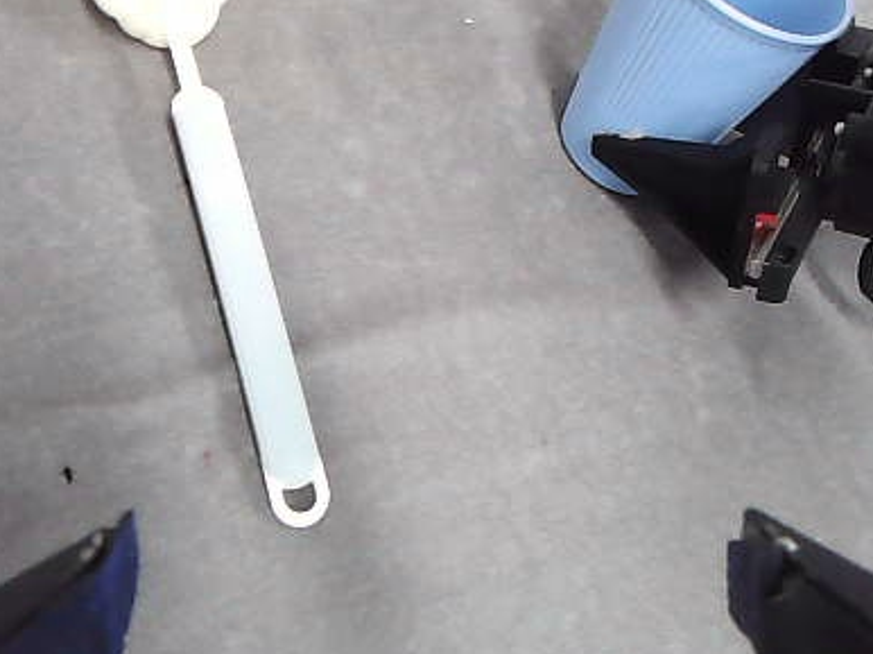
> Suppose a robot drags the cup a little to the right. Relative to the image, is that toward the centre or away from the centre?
away from the centre
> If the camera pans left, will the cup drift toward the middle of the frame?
no
